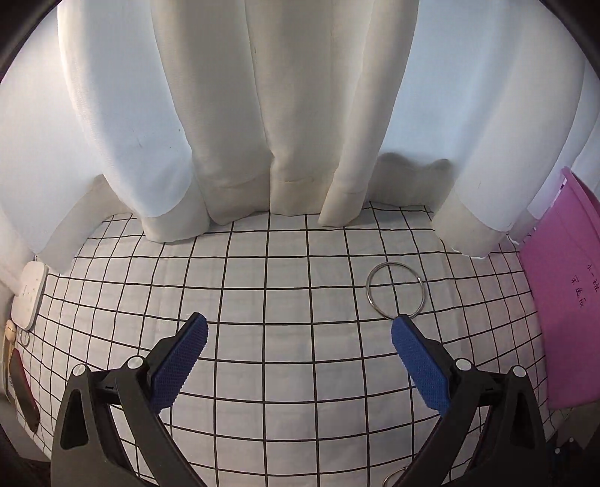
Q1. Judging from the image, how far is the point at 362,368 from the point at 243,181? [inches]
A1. 9.0 inches

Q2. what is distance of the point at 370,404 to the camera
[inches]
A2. 6.7 inches

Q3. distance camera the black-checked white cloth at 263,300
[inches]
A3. 9.1 inches

